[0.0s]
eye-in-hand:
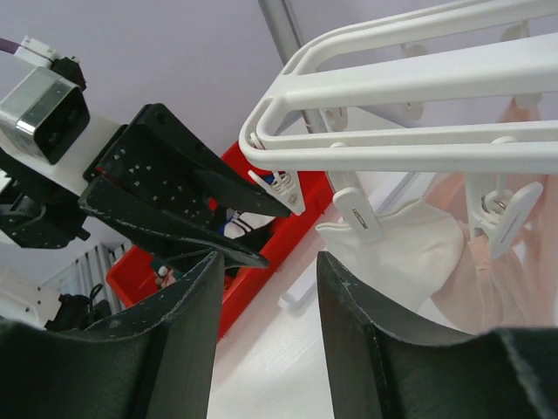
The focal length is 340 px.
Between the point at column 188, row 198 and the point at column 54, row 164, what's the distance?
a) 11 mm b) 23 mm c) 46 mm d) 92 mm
d) 92 mm
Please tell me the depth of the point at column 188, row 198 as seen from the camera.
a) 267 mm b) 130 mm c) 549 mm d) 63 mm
a) 267 mm
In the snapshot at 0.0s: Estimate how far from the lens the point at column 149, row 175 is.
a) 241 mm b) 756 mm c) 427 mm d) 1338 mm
a) 241 mm
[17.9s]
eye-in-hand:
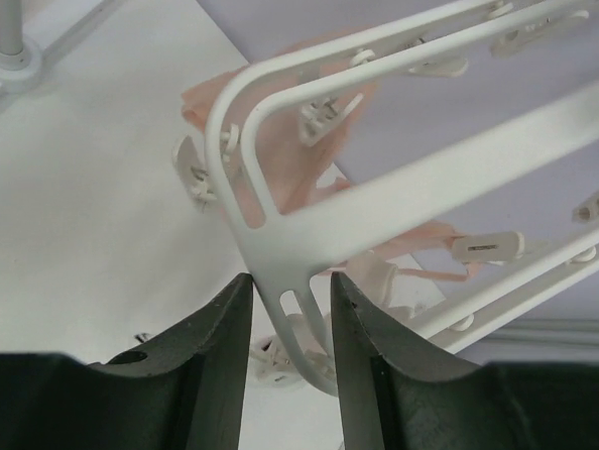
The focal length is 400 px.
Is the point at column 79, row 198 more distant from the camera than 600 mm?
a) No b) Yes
a) No
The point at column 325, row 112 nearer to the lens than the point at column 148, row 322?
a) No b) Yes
b) Yes
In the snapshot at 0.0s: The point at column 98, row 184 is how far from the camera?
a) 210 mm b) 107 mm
a) 210 mm
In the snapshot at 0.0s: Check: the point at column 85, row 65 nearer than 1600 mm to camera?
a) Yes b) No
a) Yes
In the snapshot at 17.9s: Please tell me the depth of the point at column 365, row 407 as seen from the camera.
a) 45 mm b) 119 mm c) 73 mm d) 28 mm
c) 73 mm
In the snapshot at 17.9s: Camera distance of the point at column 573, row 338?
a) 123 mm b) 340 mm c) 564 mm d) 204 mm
c) 564 mm
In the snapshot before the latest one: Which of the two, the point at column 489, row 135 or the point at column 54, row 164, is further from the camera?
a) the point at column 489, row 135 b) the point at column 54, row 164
b) the point at column 54, row 164
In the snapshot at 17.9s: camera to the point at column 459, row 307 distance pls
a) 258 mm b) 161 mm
b) 161 mm
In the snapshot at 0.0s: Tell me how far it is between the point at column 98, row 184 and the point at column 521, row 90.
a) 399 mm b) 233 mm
b) 233 mm
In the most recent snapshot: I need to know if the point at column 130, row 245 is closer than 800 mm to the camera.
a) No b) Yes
b) Yes
